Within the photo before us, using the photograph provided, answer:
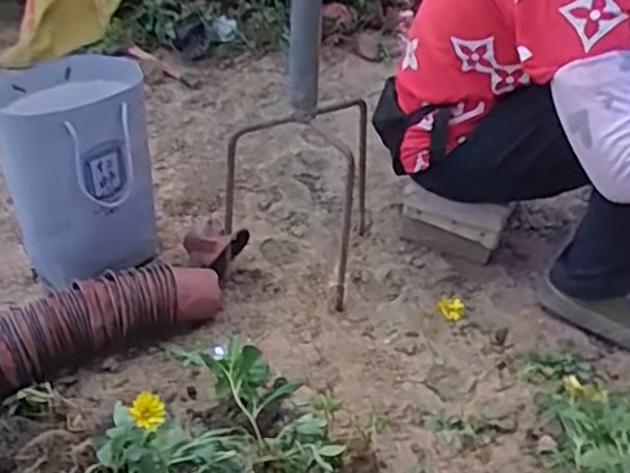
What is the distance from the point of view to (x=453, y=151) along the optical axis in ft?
3.71

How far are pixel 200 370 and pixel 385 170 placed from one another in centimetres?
65.9

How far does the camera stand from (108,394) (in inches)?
39.51

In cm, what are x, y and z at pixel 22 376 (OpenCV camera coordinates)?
(-38.7, 18.5, 94.6)

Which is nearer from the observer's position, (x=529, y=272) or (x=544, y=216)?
(x=529, y=272)

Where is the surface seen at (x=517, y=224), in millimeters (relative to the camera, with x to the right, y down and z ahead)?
(385, -23, 1407)

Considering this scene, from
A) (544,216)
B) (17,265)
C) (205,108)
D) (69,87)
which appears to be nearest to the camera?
(69,87)

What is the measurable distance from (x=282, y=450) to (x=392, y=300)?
0.43 meters

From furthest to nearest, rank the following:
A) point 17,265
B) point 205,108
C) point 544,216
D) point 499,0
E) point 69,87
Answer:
1. point 205,108
2. point 544,216
3. point 17,265
4. point 69,87
5. point 499,0

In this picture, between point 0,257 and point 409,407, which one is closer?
point 409,407

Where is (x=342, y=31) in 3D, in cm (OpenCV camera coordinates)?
(7.3, -55.1, 196.7)

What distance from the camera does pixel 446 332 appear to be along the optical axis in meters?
1.14

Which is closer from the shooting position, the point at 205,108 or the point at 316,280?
the point at 316,280

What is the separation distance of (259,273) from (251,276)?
0.051ft

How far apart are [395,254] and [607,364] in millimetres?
384

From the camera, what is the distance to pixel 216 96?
1.71 metres

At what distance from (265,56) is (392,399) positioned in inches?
42.71

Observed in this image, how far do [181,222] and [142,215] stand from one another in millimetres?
202

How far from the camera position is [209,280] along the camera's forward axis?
1128 mm

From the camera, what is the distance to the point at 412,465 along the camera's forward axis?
37.19 inches

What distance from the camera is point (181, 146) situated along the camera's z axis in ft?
5.08

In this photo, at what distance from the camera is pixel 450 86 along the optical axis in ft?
3.62

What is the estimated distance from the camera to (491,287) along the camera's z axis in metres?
1.25
